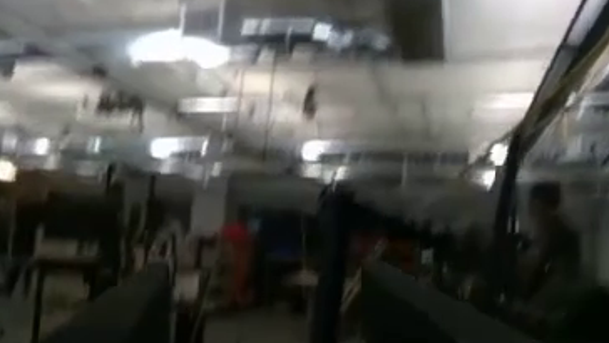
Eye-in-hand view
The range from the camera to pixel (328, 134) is 224.8 in.
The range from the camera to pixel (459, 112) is 218.6 in.
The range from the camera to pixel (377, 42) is 165.7 in.
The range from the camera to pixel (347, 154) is 227.0 in.
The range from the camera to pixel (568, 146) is 200.7 in.
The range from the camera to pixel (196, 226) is 214.9 in.
